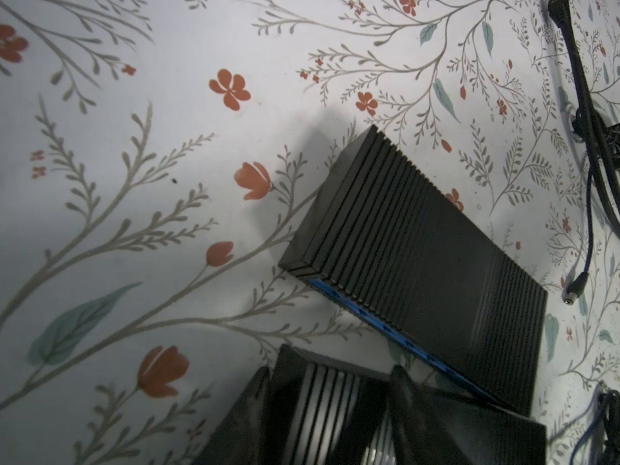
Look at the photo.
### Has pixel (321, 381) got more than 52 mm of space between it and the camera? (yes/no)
Yes.

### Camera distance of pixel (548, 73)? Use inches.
Around 9.6 in.

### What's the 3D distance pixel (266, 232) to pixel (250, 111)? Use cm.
They're about 5.2 cm apart.

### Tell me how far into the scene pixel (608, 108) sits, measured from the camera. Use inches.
I'd estimate 11.6 in.

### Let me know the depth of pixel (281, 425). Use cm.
The depth is 8.5 cm.

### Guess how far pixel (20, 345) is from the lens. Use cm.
Somewhere near 8.3 cm.

